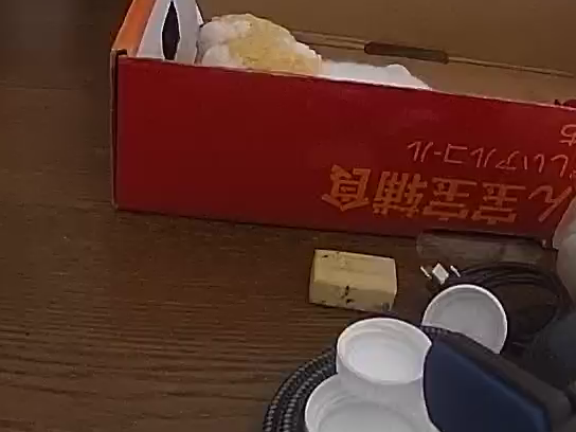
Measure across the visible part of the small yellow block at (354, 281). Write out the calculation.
Real span ≈ 3.3 cm
Endpoints: (309, 277), (397, 286)
Span in pixels = √((397 - 309)² + (286 - 277)²) = 88 px
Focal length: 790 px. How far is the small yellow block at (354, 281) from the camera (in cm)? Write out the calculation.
Distance = focal length · real span / span in pixels = 790 · 3.3 / 88 = 29.6 cm
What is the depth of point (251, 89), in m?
0.295
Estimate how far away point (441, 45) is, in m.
0.507
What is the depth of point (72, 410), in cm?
23.4
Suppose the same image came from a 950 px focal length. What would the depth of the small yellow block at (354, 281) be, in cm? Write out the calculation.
Distance = focal length · real span / span in pixels = 950 · 3.3 / 88 = 35.6 cm
